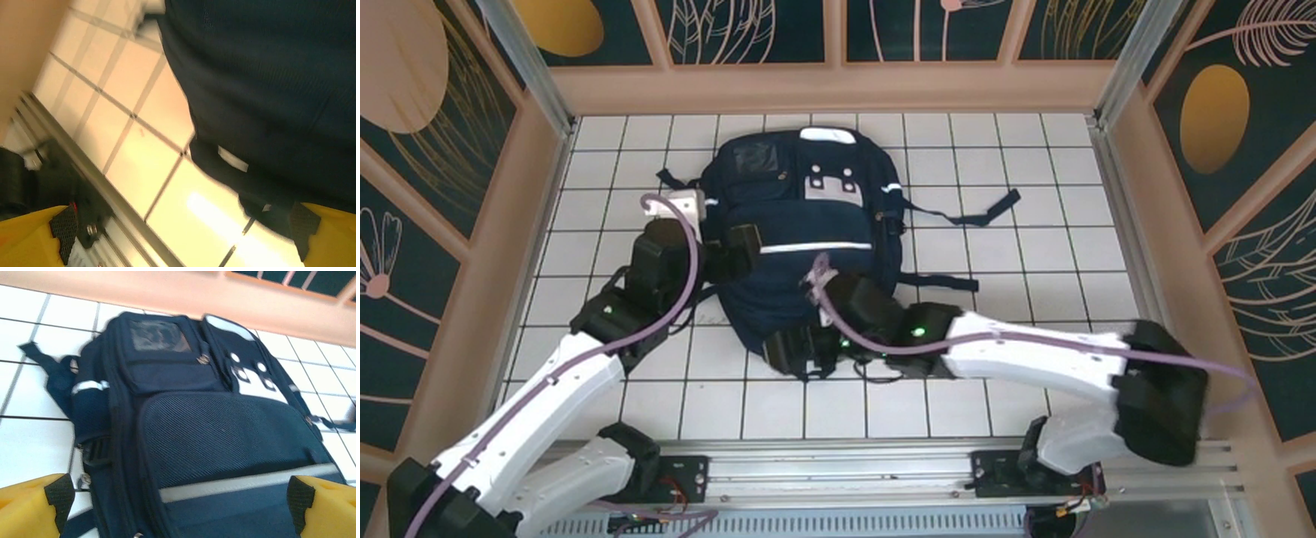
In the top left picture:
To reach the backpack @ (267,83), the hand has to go right.
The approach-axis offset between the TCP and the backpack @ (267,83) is 4.7 centimeters.
